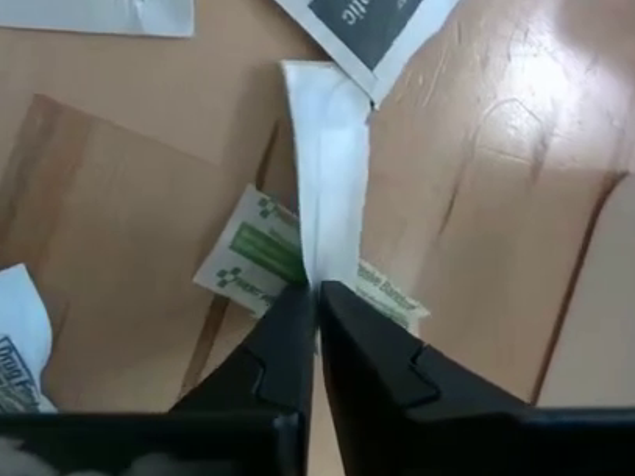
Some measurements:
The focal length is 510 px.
[request] Find the depth of the narrow white packet located at (326, 178).
[reply] Maybe 11.1 centimetres.
[request] What's the depth of the point at (384, 336) in this frame?
[reply] It's roughly 8.0 centimetres from the lens.
[request] I'd like to know the distance between the point at (236, 314) and the narrow white packet located at (326, 178).
[reply] About 3.5 centimetres apart.
[request] Need depth of the point at (473, 7) from the camera.
[reply] Its depth is about 12.9 centimetres.
[request] how far apart the point at (216, 200) and the point at (417, 273)
[reply] Close to 5.9 centimetres.
